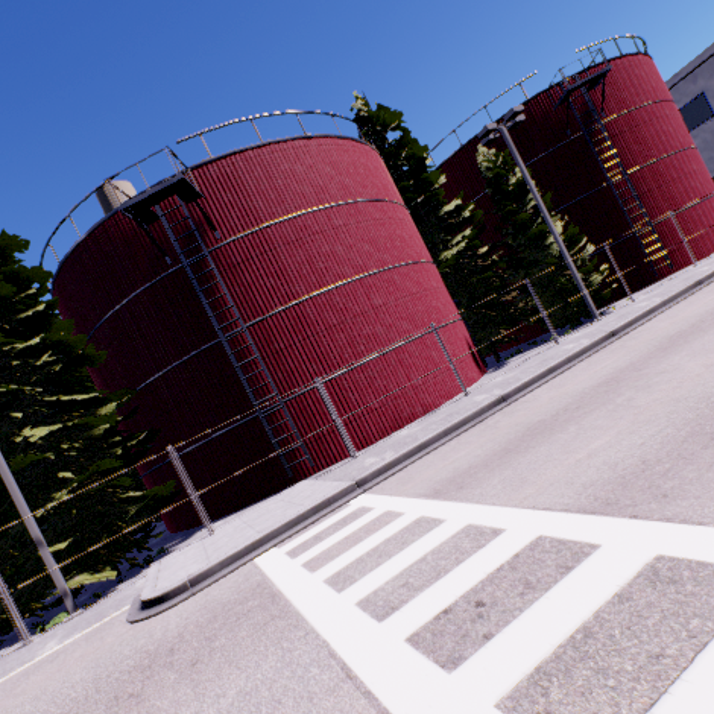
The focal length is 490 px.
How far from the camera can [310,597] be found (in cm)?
655

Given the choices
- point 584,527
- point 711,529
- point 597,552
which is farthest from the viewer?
point 584,527

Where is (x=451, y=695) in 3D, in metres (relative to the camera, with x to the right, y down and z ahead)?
(0.69, 2.48, 3.41)

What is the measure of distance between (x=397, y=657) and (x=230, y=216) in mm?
17095

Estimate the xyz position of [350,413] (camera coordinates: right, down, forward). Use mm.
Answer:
(-246, 2022, 16941)

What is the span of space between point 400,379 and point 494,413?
6357 millimetres

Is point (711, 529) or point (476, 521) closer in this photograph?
point (711, 529)

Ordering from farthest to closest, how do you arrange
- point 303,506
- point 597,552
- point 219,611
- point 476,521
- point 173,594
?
point 303,506
point 173,594
point 219,611
point 476,521
point 597,552

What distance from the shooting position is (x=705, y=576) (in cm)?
338

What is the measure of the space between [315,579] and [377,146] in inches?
1040

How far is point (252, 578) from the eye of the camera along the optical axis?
886 cm

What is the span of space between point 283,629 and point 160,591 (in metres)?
5.52

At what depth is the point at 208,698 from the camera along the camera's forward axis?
5123 mm

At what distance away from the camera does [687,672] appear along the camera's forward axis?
106 inches

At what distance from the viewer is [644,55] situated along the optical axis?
97.3ft

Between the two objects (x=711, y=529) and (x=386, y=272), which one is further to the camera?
(x=386, y=272)

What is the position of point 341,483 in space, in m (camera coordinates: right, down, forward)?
(-0.42, 3.30, 12.42)

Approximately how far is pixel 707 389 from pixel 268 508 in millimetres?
11398

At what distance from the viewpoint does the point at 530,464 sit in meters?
7.62

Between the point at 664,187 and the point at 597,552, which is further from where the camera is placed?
the point at 664,187

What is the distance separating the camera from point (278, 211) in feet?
62.1

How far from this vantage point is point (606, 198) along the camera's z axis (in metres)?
27.2

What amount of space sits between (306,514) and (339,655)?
6616 millimetres
